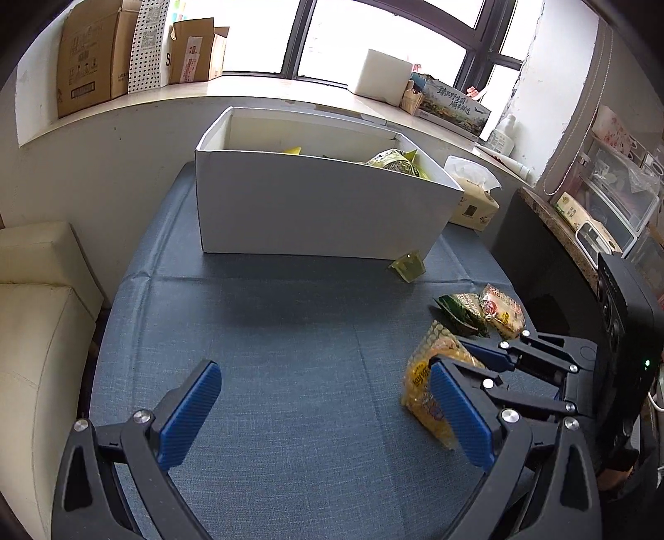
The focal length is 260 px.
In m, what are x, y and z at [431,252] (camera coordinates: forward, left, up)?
(0.370, -0.152, 0.029)

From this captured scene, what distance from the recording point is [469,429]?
0.067 meters

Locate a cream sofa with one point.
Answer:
(37, 332)

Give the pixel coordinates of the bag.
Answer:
(425,395)

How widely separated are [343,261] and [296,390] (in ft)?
0.536

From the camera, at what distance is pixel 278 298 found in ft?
0.799

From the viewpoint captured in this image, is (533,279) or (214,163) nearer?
(214,163)

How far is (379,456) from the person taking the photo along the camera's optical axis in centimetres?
16.0

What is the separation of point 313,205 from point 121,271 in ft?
2.194

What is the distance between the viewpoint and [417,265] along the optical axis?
30.3 cm

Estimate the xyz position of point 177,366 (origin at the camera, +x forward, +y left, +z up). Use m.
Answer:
(0.170, 0.126, -0.076)

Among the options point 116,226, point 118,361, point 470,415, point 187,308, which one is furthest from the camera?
point 116,226

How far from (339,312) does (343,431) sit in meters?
0.115

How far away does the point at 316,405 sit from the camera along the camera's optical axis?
0.181 meters

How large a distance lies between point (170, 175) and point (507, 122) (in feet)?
3.269

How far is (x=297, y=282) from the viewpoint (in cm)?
26.4

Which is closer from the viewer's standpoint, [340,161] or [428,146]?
[340,161]

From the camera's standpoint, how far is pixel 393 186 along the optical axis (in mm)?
244

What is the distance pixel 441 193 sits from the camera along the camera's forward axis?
25.9cm

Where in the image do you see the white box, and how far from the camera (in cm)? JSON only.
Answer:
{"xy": [315, 216], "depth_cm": 25.6}
